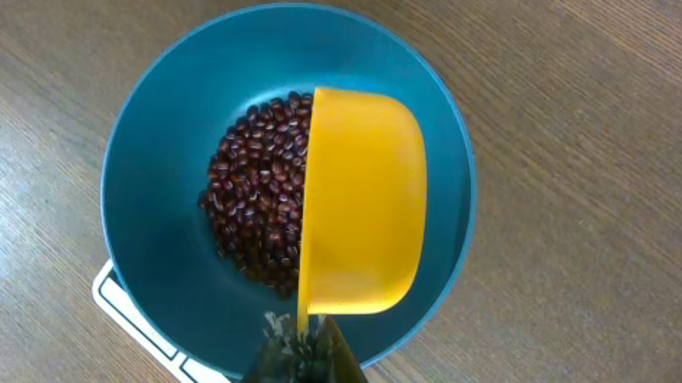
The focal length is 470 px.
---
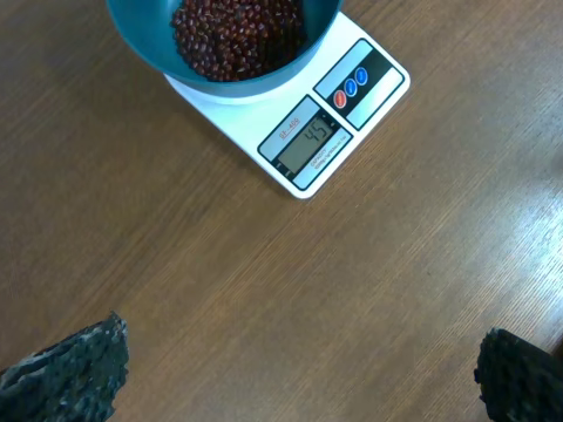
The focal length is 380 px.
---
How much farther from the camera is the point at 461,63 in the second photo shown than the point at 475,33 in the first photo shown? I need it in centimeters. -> 4.8 cm
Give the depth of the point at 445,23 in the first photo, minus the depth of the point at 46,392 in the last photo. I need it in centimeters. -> 23.6 cm
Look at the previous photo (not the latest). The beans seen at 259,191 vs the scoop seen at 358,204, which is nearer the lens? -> The scoop
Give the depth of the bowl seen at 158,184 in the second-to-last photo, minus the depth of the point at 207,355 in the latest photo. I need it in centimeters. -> -9.3 cm
